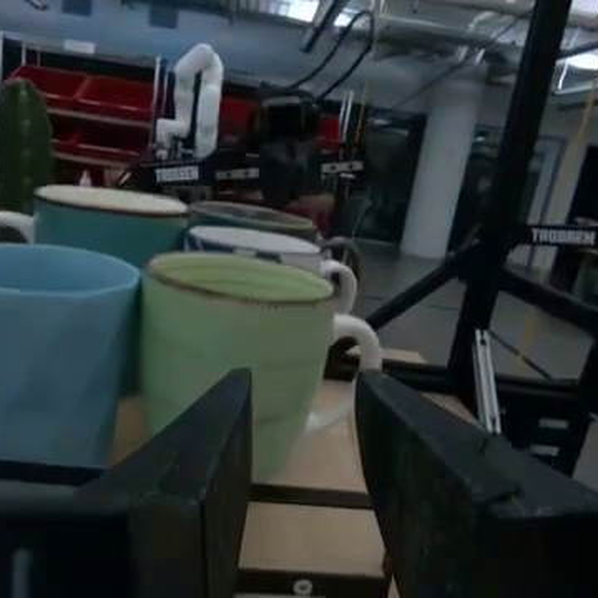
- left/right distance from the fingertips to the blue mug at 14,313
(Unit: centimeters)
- left by 10.2 centimeters
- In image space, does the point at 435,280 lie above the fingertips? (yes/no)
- yes
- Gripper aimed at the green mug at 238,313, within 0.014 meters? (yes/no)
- no
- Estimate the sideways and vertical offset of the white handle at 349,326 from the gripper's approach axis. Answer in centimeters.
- right by 3.2 centimeters / down by 4.6 centimeters
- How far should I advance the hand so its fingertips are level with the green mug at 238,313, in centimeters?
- roughly 9.8 centimeters
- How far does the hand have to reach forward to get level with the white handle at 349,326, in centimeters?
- roughly 15.0 centimeters
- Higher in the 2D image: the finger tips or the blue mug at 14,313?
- the blue mug at 14,313
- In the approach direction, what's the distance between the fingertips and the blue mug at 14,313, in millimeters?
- roughly 88 millimeters
